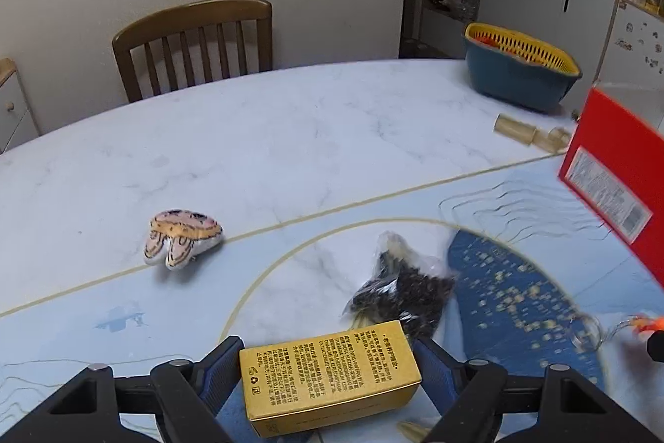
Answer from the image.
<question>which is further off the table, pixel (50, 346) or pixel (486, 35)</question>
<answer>Pixel (486, 35).</answer>
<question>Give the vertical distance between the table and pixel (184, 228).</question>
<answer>1.1 inches.</answer>
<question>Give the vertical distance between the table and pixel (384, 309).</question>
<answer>0.7 inches.</answer>
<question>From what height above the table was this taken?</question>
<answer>7.5 inches.</answer>
